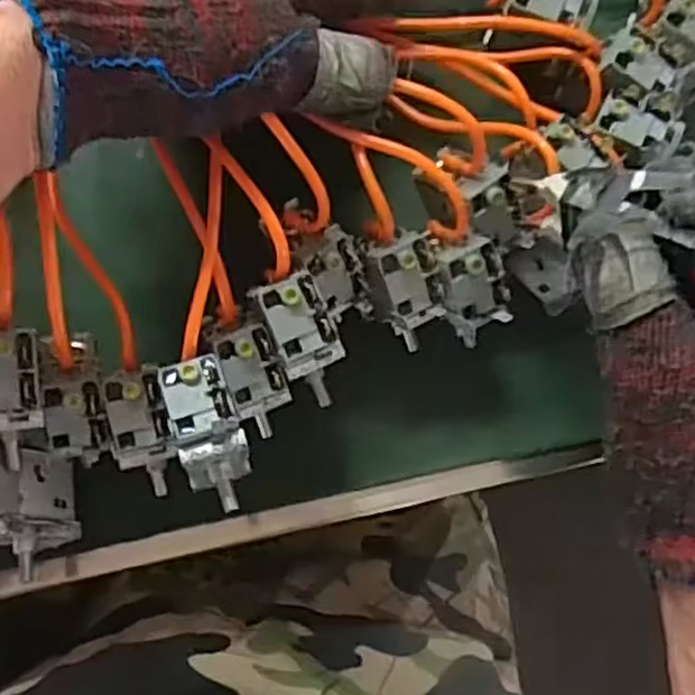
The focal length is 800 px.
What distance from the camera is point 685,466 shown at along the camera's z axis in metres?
0.273

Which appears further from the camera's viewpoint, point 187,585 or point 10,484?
point 187,585

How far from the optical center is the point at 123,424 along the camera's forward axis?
1.021 ft

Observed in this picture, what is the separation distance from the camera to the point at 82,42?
9.94 inches

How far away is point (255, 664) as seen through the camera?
1.175ft

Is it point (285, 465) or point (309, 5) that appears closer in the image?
point (309, 5)

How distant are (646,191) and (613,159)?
5.8 centimetres

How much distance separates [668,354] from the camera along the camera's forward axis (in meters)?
0.274

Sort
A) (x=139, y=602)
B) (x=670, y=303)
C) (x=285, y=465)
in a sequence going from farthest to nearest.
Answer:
(x=139, y=602)
(x=285, y=465)
(x=670, y=303)

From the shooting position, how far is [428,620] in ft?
1.341

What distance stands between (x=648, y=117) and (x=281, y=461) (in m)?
0.217

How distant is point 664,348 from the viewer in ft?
0.901

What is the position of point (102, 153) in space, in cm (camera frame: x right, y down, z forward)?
(-11.6, -9.2, 37.8)

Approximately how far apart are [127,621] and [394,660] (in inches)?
5.26

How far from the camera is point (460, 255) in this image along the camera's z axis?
0.326 m

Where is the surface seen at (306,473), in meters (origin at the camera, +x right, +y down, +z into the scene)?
(-0.018, 0.057, 0.355)

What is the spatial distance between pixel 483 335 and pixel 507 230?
52mm

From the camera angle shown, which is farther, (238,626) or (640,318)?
(238,626)

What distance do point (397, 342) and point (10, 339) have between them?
0.164m

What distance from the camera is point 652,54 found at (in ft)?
1.162

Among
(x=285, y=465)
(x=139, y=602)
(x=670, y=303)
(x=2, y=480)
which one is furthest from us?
(x=139, y=602)

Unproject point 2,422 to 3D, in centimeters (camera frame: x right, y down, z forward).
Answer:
(-12.9, 2.8, 29.3)

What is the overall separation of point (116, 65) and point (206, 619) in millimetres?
254
